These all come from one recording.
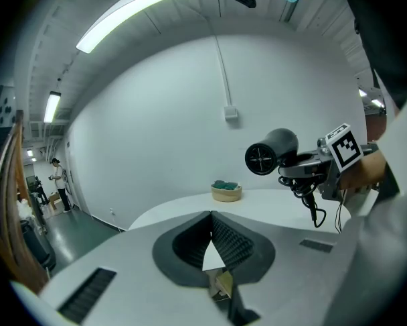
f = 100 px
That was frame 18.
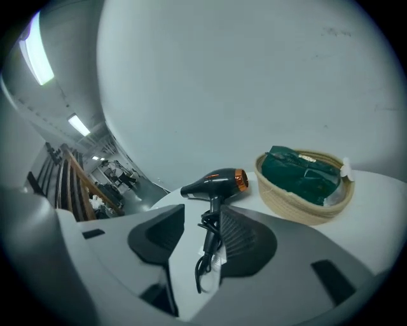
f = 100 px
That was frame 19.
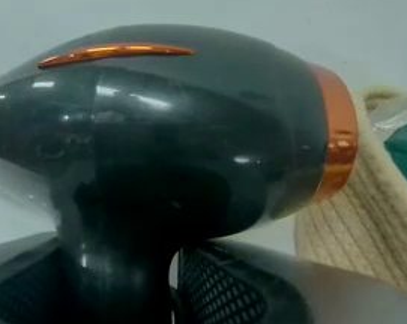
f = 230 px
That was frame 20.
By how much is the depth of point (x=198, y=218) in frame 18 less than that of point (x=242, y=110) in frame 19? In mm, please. 130
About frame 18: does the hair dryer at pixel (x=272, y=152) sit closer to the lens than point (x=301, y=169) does yes
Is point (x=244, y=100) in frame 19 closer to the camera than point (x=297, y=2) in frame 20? no
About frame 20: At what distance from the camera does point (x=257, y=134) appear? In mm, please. 71
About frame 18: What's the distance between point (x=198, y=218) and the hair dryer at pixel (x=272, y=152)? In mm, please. 125
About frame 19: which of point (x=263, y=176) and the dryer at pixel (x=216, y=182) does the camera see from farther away dryer at pixel (x=216, y=182)
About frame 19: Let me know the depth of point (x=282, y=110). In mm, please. 165
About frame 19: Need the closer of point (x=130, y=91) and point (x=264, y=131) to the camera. point (x=264, y=131)
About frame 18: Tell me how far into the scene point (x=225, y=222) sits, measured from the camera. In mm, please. 80
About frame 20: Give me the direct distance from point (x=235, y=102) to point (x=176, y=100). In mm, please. 18
